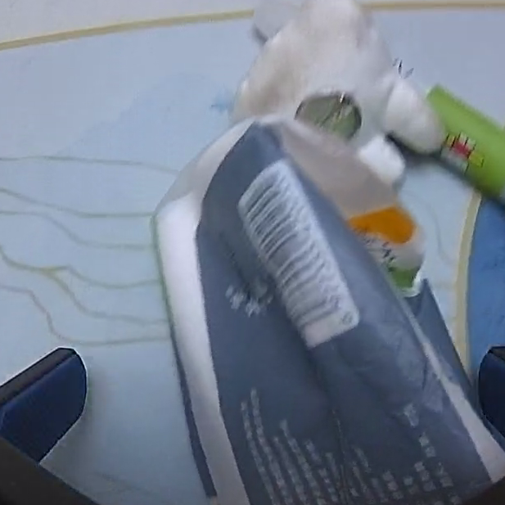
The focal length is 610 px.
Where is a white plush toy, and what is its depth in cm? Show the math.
Position in the image: (328, 51)
Endpoints: (264, 45), (439, 120)
Apparent size = sqrt((439 - 264)^2 + (120 - 45)^2) = 190 px
Real size: about 5.6 cm
Depth = focal length * real size / apparent size = 610 * 5.6 / 190 = 18.0 cm
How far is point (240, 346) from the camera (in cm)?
10.4
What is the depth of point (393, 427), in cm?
9.3
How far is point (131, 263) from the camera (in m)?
0.179
